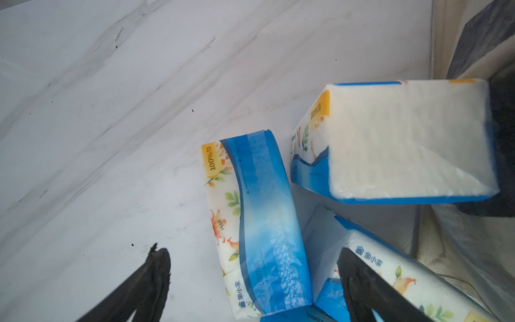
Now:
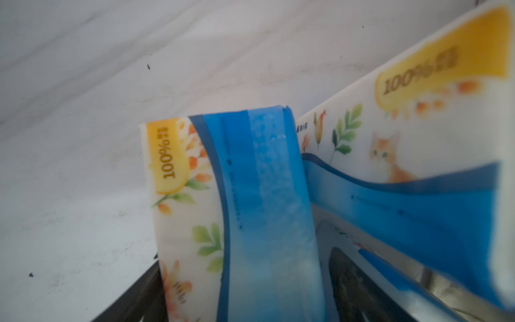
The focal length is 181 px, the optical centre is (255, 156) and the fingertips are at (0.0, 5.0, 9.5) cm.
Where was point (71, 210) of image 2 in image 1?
[153, 204]
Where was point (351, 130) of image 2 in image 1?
[306, 137]
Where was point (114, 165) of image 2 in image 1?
[178, 172]
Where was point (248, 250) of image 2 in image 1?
[252, 203]
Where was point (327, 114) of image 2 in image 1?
[301, 129]
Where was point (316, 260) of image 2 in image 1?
[292, 207]
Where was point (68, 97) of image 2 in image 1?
[149, 135]
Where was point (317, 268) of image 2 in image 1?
[292, 210]
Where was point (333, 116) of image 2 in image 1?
[302, 130]
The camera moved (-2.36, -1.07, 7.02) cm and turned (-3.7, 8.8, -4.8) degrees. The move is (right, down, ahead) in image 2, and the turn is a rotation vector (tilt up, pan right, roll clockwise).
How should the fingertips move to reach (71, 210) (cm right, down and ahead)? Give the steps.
Match in image 1: (153, 204)
Lens distortion: small
Without the rotation = (153, 204) rotated by (3.7, -8.8, 4.8) degrees = (111, 185)
Parallax in x = 111 − 71 = 40 px
Pixels from centre = 111 − 255 = -144 px
Depth = (focal length × move right − pixels from centre × move ahead) ÷ parallax = (181 × (-2.36) − (-144) × 7.02) ÷ 40 = (-427.16 − (-1010.88)) ÷ 40 = 583.72 ÷ 40 = 14.6 cm
Right of the camera ≈ -14.9 cm
Down from the camera ≈ 4.1 cm
From the fingertips = (right, down, depth) − fingertips = (-14.9, 4.1, 14.6) − (0.0, 5.0, 9.5) = (-14.9, -0.9, 5.1) cm
Would the fingertips close on that exact spot? no
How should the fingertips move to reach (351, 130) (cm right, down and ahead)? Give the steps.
Match in image 1: (306, 137)
Lens distortion: small
Without the rotation = (306, 137) rotated by (3.7, -8.8, 4.8) degrees = (279, 129)
Parallax in x = 279 − 351 = -72 px
Pixels from centre = 279 − 255 = 24 px
Depth = (focal length × move right − pixels from centre × move ahead) ÷ parallax = (181 × (-2.36) − 24 × 7.02) ÷ (-72) = (-427.16 − 168.48) ÷ (-72) = -595.64 ÷ (-72) = 8.3 cm
Right of the camera = (x − centre x) × depth ÷ focal length = (351 − 255) × 8.3 ÷ 181 = 4.4 cm
Down from the camera = (y − centre y) × depth ÷ focal length = (130 − 156) × 8.3 ÷ 181 = -1.2 cm
From the fingertips = (right, down, depth) − fingertips = (4.4, -1.2, 8.3) − (0.0, 5.0, 9.5) = (4.4, -6.2, -1.2) cm
Would the fingertips close on that exact spot? no
